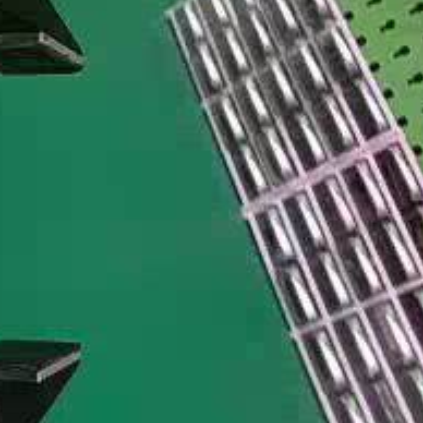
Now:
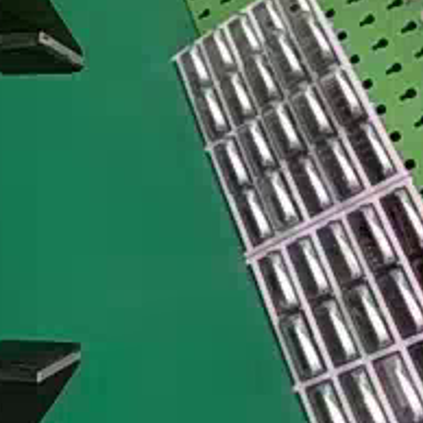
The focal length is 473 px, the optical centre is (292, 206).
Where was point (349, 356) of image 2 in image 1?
[343, 303]
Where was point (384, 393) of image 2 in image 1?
[376, 338]
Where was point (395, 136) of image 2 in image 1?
[388, 93]
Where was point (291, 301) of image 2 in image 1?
[287, 253]
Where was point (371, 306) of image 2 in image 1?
[364, 257]
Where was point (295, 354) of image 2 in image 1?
[291, 302]
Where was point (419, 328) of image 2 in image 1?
[410, 276]
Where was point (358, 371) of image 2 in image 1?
[351, 318]
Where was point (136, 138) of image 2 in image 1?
[134, 94]
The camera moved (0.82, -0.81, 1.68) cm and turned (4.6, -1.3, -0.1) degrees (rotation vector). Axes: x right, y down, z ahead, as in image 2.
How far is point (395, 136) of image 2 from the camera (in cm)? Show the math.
In image 1: (388, 93)
Lens distortion: small
Without the rotation = (388, 93) rotated by (-4.6, 1.3, 0.1) degrees = (398, 132)
Shift in y = 132 - 136 = -4 px, too small to triangulate
Estimated depth ≈ 72.6 cm
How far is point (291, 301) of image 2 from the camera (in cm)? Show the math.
In image 1: (287, 253)
Lens distortion: small
Without the rotation = (287, 253) rotated by (-4.6, 1.3, 0.1) degrees = (298, 292)
Shift in y = 292 - 301 = -9 px, too small to triangulate
Estimated depth ≈ 56.2 cm
